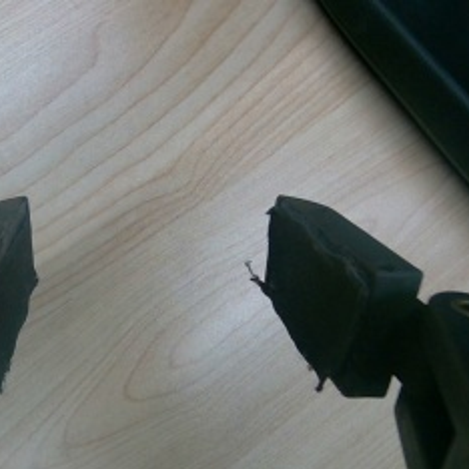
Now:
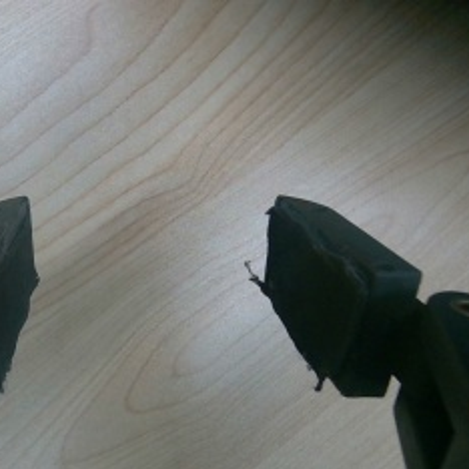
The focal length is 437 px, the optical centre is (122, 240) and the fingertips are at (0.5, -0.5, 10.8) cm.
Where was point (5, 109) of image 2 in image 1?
[16, 116]
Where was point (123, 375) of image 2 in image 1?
[122, 366]
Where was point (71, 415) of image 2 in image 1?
[73, 402]
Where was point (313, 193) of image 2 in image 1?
[305, 196]
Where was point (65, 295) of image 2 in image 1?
[69, 290]
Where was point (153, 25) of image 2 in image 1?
[154, 41]
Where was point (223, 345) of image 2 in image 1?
[217, 338]
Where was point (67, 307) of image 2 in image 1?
[70, 301]
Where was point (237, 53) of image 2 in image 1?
[232, 68]
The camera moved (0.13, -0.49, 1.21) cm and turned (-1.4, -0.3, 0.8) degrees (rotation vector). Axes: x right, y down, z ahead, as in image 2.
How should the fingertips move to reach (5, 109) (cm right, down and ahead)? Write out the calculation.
Match in image 1: (16, 116)
Lens distortion: small
Corrected for the turn = (16, 116) rotated by (1.4, 0.3, -0.8) degrees = (16, 106)
Disparity in x = 16 − 5 = 11 px
Pixels from centre = 16 − 122 = -106 px
Depth = (focal length × move right − pixels from centre × move ahead) / disparity = (437 × 0.13 − (-106) × 1.21) / 11 = (56.81 − (-128.26)) / 11 = 185.07 / 11 = 16.8 cm
Right of the camera = (x − centre x) × depth / focal length = (5 − 122) × 16.8 / 437 = -4.5 cm
Down from the camera = (y − centre y) × depth / focal length = (109 − 240) × 16.8 / 437 = -5.0 cm
From the fingertips = (right, down, depth) − fingertips = (-4.5, -5.0, 16.8) − (0.5, -0.5, 10.8) = (-5.0, -4.5, 6.0) cm
Would closing now pinch that exact spot? no
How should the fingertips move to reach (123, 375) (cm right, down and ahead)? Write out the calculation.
Match in image 1: (122, 366)
Lens distortion: small
Corrected for the turn = (122, 366) rotated by (1.4, 0.3, -0.8) degrees = (126, 354)
Disparity in y = 354 − 375 = -21 px
Pixels from centre = 354 − 240 = 114 px
Depth = (focal length × move down − pixels from centre × move ahead) / disparity = (437 × (-0.49) − 114 × 1.21) / (-21) = (-214.13 − 137.94) / (-21) = -352.07 / (-21) = 16.8 cm
Right of the camera = (x − centre x) × depth / focal length = (123 − 122) × 16.8 / 437 = 0.0 cm
Down from the camera = (y − centre y) × depth / focal length = (375 − 240) × 16.8 / 437 = 5.2 cm
From the fingertips = (right, down, depth) − fingertips = (0.0, 5.2, 16.8) − (0.5, -0.5, 10.8) = (-0.5, 5.7, 6.0) cm
Would closing now pinch that exact spot? no
